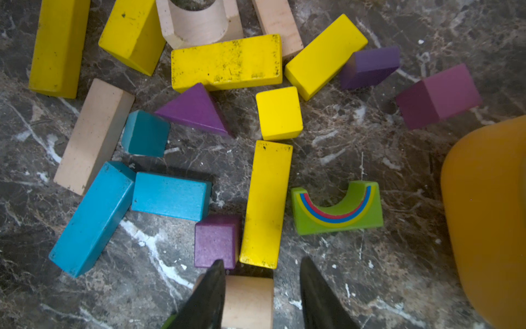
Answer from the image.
Prompt: If the photo were rotated 180 degrees, which side of the purple cube at (x=216, y=241) would the green rainbow-painted arch at (x=337, y=211) be on, right or left? Answer in JSON.
Response: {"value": "left"}

Prompt: Would shifting the green rainbow-painted arch at (x=337, y=211) to the left, in the camera's view, reduce its clearance from the purple cube at (x=216, y=241)? Answer in JSON.
Response: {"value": "yes"}

Prompt: Which of the bare wooden cylinder at (x=248, y=301) or the purple cube at (x=216, y=241) sits with a smaller gap to the image's lower border? Answer in JSON.
Response: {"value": "the bare wooden cylinder"}

